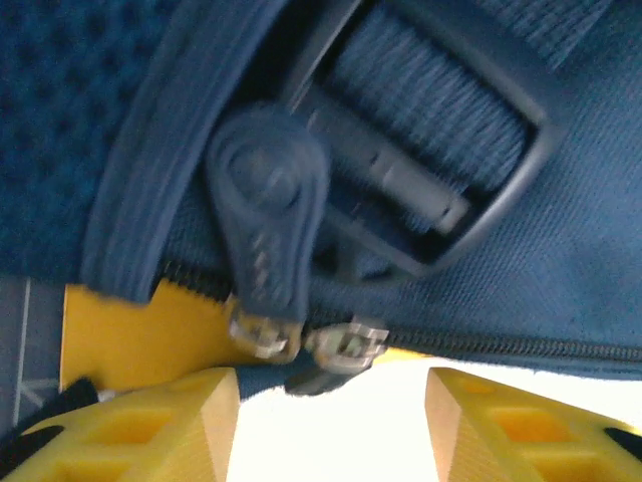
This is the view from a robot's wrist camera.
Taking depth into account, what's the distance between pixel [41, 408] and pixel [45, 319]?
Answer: 23 millimetres.
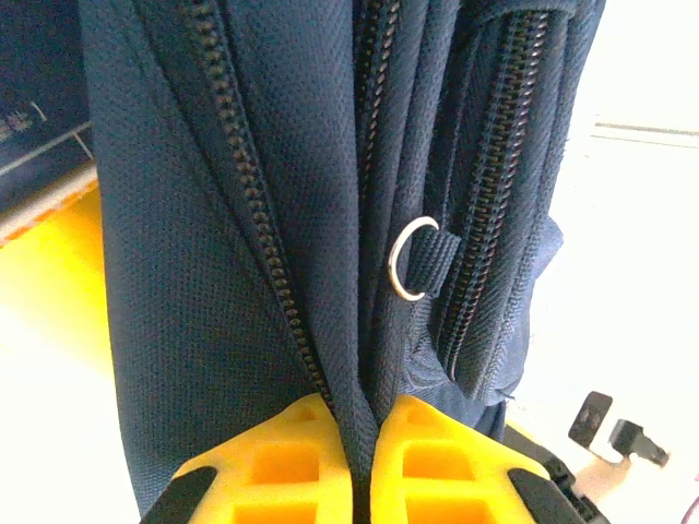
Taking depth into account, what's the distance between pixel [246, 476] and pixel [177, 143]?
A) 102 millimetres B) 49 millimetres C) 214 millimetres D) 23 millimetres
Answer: B)
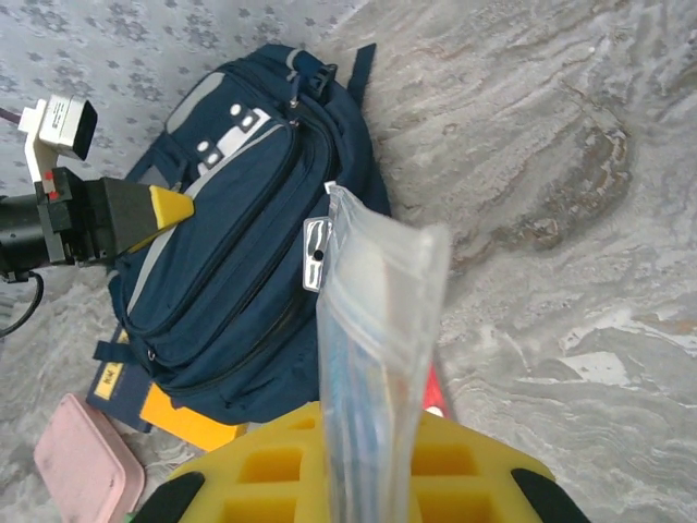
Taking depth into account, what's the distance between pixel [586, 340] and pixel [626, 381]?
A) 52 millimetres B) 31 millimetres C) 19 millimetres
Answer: B)
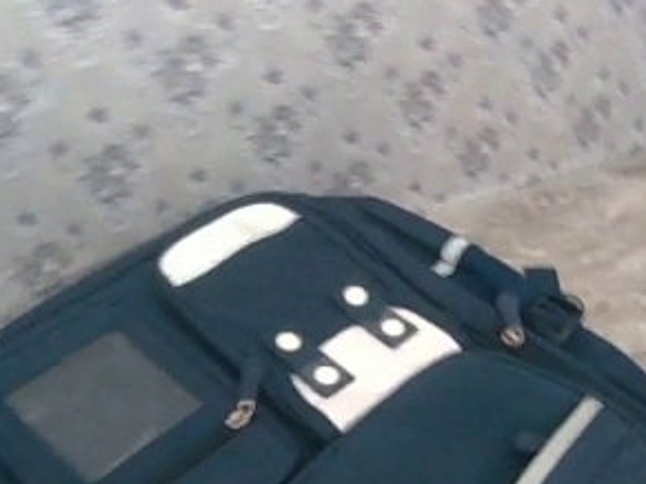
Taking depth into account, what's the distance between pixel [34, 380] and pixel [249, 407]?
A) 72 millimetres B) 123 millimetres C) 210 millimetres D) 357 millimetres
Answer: B)
